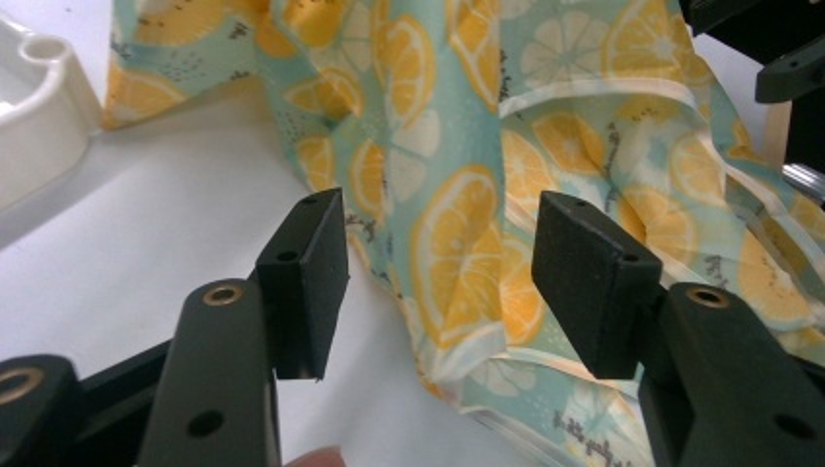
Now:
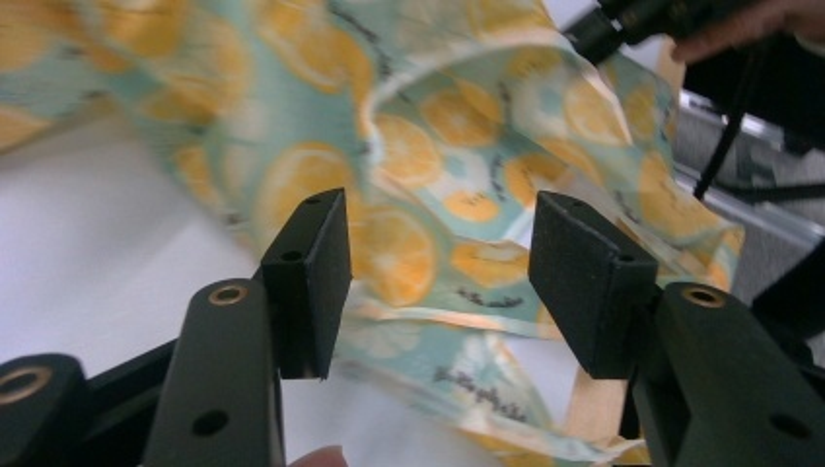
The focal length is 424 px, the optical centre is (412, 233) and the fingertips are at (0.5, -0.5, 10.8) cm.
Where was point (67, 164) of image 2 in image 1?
[193, 141]
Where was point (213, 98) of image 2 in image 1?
[350, 92]
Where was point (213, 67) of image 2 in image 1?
[356, 60]
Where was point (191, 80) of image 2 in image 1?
[337, 73]
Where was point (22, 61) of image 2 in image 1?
[193, 36]
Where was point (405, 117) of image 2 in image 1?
[523, 137]
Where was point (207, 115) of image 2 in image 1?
[344, 110]
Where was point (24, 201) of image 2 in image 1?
[147, 176]
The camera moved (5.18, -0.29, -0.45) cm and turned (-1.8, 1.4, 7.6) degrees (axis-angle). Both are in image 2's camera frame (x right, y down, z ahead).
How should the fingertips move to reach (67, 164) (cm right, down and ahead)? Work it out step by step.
Match in image 1: (193, 141)
Lens distortion: small
Corrected for the turn = (193, 141) rotated by (1.8, -1.4, -7.6) degrees = (167, 157)
Shift in x = 167 - 67 = 100 px
Pixels from centre = 167 - 412 = -245 px
Depth = (focal length * move right - pixels from centre * move ahead) / shift = (424 * 5.18 - (-245) * (-0.45)) / 100 = (2196.32 - 110.25) / 100 = 2086.07 / 100 = 20.9 cm
Right of the camera ≈ -17.3 cm
Down from the camera ≈ -3.5 cm
Offset = (right, down, depth) - fingertips = (-17.3, -3.5, 20.9) - (0.5, -0.5, 10.8) = (-17.8, -3.0, 10.1) cm
Between the fingers? no
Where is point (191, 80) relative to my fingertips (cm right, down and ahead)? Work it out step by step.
Match in image 1: (337, 73)
Lens distortion: small
Corrected for the turn = (337, 73) rotated by (1.8, -1.4, -7.6) degrees = (304, 69)
Shift in x = 304 - 191 = 113 px
Pixels from centre = 304 - 412 = -108 px
Depth = (focal length * move right - pixels from centre * move ahead) / shift = (424 * 5.18 - (-108) * (-0.45)) / 113 = (2196.32 - 48.6) / 113 = 2147.72 / 113 = 19.0 cm
Right of the camera = (x - centre x) * depth / focal length = (191 - 412) * 19.0 / 424 = -9.9 cm
Down from the camera = (y - centre y) * depth / focal length = (80 - 233) * 19.0 / 424 = -6.9 cm
Offset = (right, down, depth) - fingertips = (-9.9, -6.9, 19.0) - (0.5, -0.5, 10.8) = (-10.4, -6.4, 8.2) cm
Between the fingers? no
